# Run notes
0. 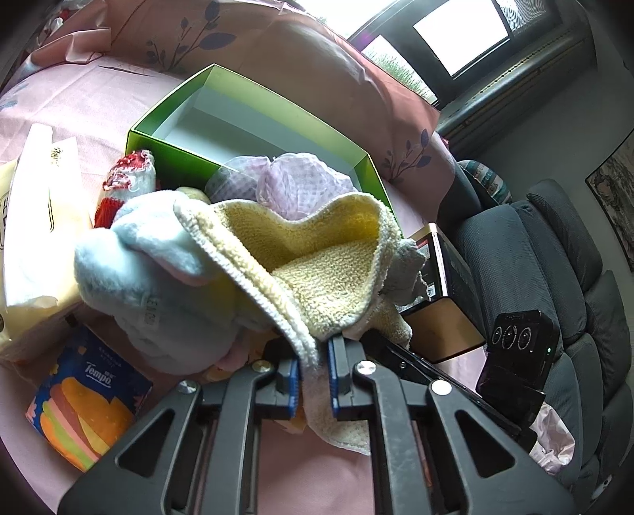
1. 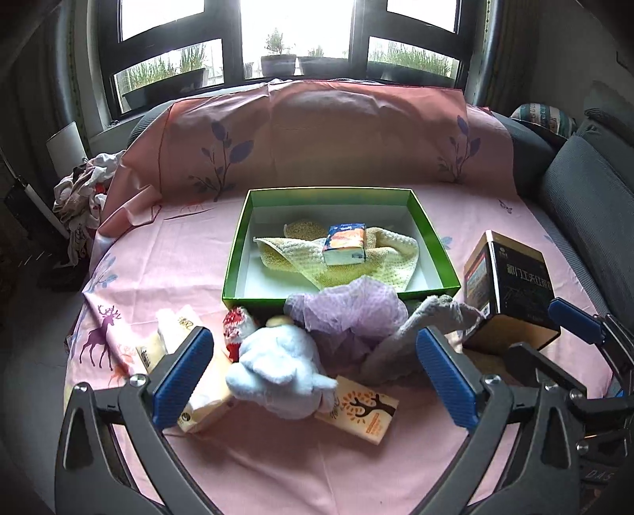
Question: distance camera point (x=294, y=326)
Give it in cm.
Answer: 23.6 cm

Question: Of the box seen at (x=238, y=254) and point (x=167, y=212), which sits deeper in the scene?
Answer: Point (x=167, y=212)

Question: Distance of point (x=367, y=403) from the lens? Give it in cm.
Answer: 21.0 cm

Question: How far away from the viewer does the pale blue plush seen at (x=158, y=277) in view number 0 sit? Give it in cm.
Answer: 7.2 cm

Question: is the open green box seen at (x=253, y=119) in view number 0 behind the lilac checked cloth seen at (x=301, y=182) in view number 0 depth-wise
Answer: Yes

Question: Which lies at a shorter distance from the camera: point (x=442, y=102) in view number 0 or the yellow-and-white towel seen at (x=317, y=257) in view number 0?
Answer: The yellow-and-white towel seen at (x=317, y=257) in view number 0

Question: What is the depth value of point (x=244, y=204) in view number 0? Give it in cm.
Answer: 11.4 cm

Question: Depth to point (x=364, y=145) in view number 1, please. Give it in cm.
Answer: 50.1 cm

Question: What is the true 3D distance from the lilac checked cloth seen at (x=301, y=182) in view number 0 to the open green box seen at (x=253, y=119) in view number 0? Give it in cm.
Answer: 23.1 cm

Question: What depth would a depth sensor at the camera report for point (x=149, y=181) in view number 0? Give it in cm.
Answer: 10.6 cm

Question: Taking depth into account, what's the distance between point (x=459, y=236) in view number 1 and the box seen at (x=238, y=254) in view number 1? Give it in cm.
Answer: 39.1 cm

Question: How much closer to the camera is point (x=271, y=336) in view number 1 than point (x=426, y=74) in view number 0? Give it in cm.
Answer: 75.0 cm

